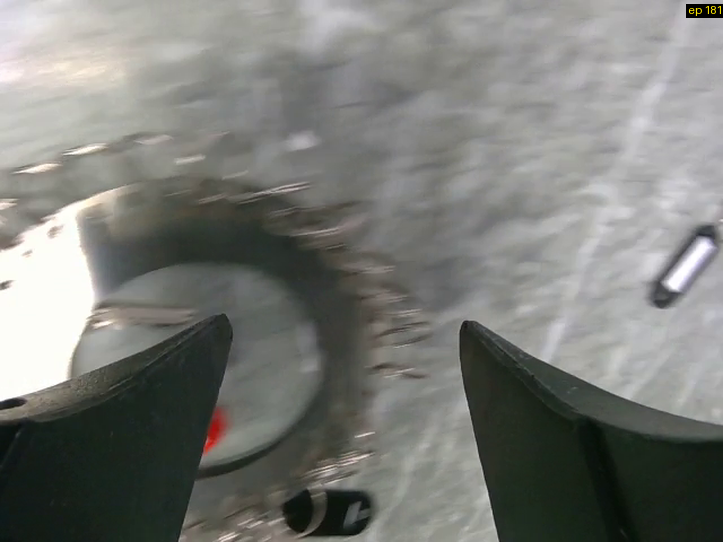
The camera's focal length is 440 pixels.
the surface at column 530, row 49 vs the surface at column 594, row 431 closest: the surface at column 594, row 431
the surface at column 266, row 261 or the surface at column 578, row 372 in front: the surface at column 266, row 261
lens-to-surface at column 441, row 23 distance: 14.5 cm
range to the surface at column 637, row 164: 19.4 cm
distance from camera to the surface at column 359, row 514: 21.0 cm
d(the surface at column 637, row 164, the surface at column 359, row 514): 20.5 cm
